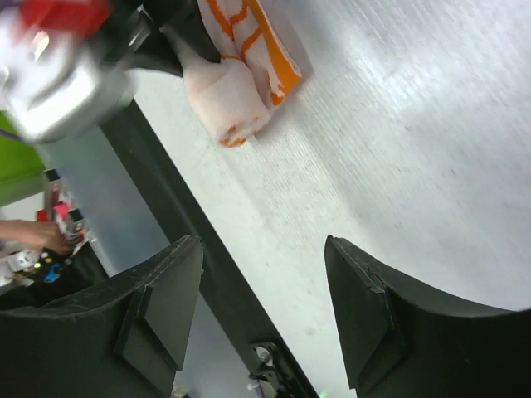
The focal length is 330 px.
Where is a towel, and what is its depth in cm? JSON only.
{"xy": [235, 94], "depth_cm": 25.0}
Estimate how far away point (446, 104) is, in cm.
18.7
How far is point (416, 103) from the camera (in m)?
0.20
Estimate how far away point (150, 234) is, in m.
0.56
